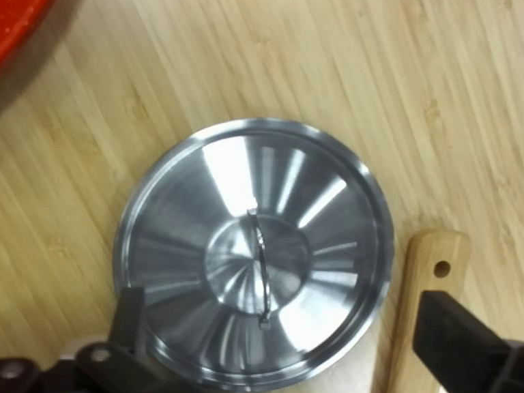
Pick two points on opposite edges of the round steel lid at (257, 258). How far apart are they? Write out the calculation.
Real size ≈ 12.1 cm
Opposite edges: (195, 133), (314, 373)
Apparent size = √((314 - 195)² + (373 - 133)²) = 268 px
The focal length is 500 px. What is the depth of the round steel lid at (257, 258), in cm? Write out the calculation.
Distance = focal length × real size / apparent size = 500 × 12.1 / 268 = 22.6 cm
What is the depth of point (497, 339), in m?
0.13
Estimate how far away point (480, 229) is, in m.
0.23
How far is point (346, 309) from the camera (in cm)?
22.5
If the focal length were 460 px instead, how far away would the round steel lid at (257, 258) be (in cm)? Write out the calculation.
Distance = focal length × real size / apparent size = 460 × 12.1 / 268 = 20.8 cm
